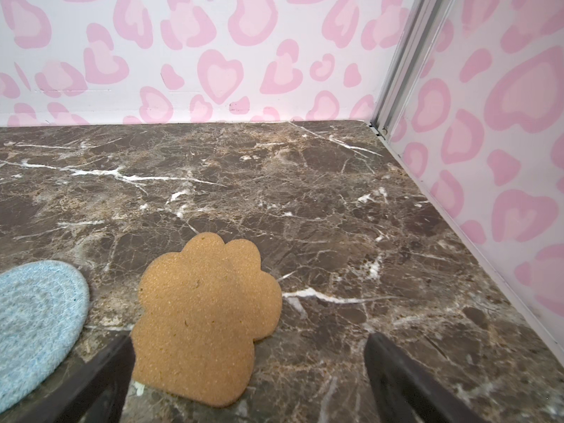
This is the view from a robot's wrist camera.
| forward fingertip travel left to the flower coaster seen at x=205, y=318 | 0.063 metres. |
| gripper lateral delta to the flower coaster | Left 0.030 metres. |
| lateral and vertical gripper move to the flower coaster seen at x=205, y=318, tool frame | Left 0.030 metres; down 0.059 metres. |
